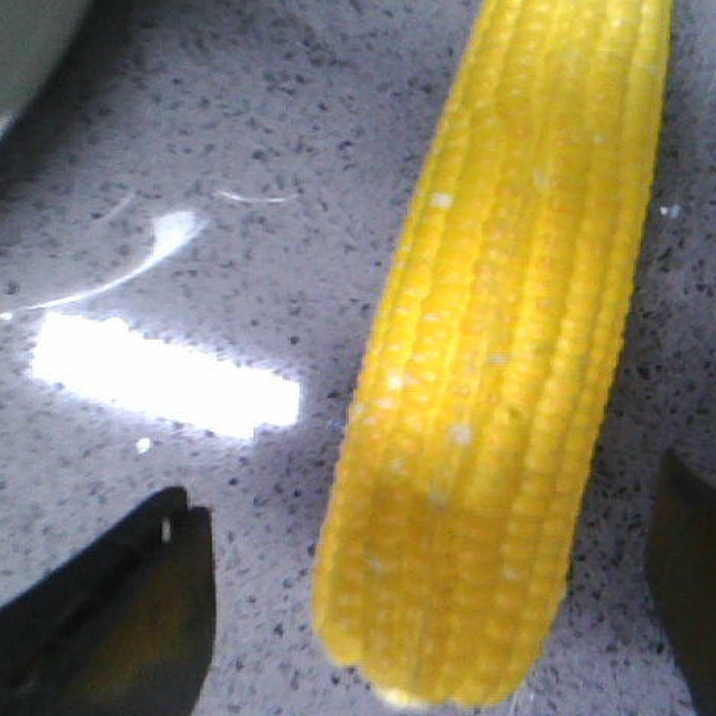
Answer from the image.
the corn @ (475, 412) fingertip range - 3 cm.
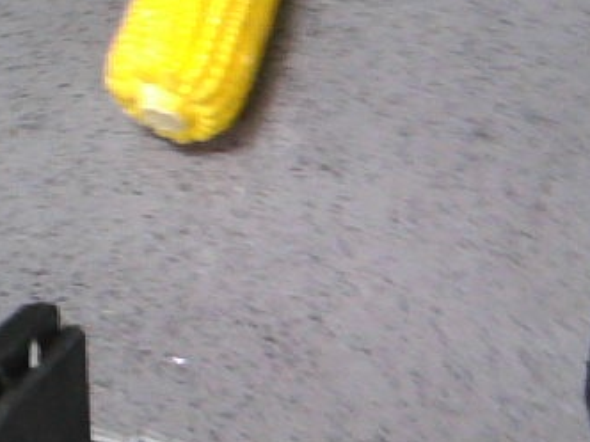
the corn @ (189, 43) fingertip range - 20 cm.
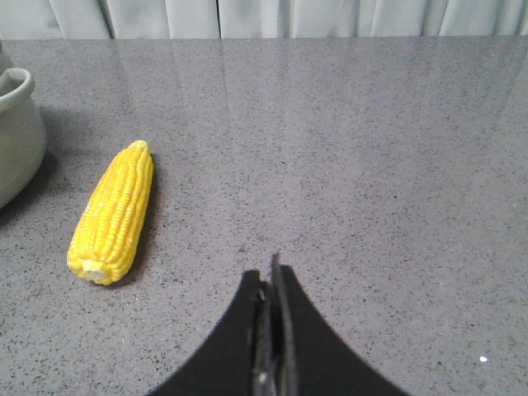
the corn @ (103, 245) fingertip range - 24 cm.
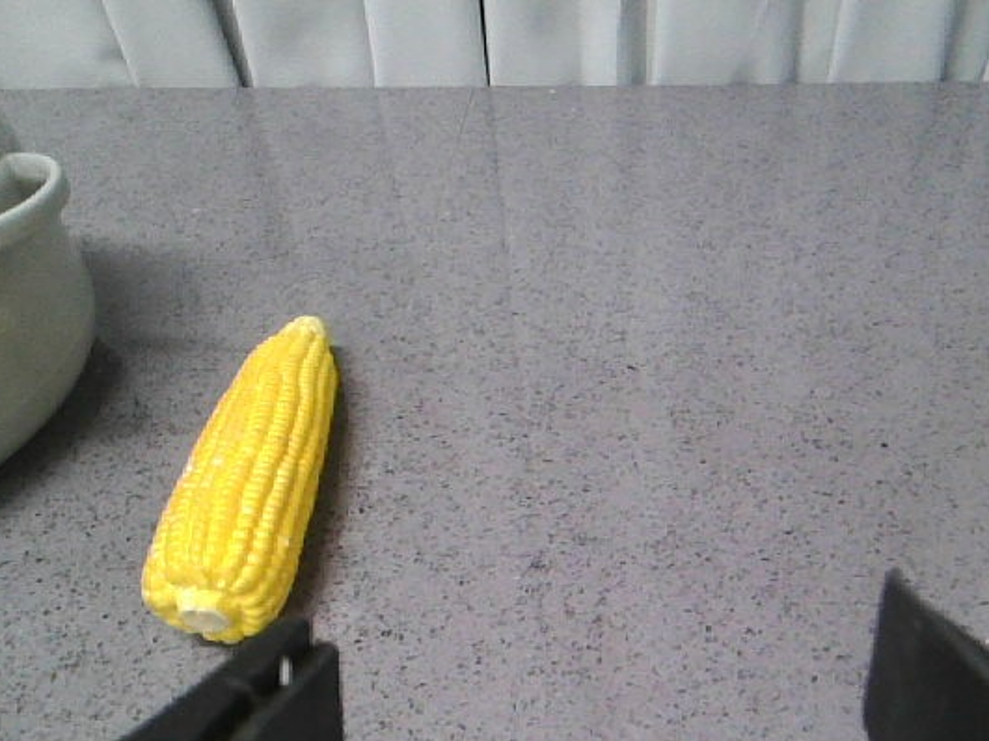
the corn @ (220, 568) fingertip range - 24 cm.
